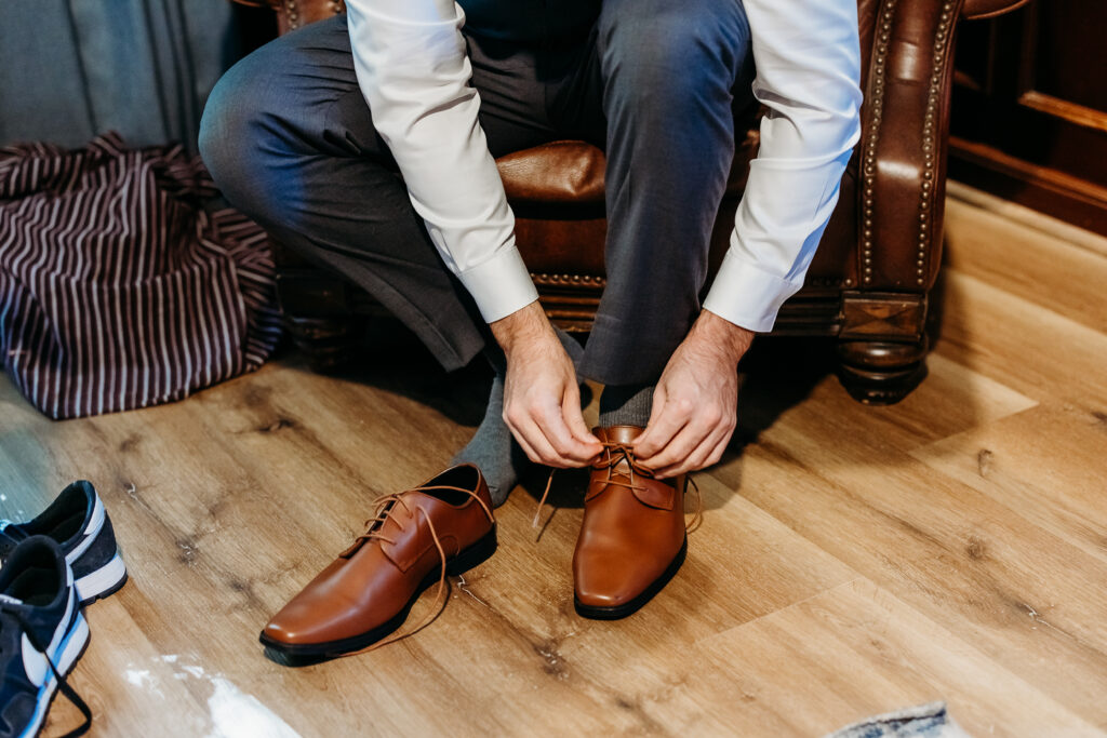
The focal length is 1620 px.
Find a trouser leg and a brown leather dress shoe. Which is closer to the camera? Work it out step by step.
Trouser leg: pixel (347, 176), depth ≈ 185.1 cm
Brown leather dress shoe: pixel (387, 569), depth ≈ 163.9 cm
Comparison: 163.9 < 185.1
Closer to the camera: brown leather dress shoe
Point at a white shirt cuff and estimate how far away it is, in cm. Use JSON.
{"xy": [747, 294], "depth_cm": 168.8}
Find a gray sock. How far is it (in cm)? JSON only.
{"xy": [498, 434], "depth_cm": 185.3}
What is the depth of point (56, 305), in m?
2.17
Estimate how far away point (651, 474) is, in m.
1.70
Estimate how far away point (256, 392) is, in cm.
211.6
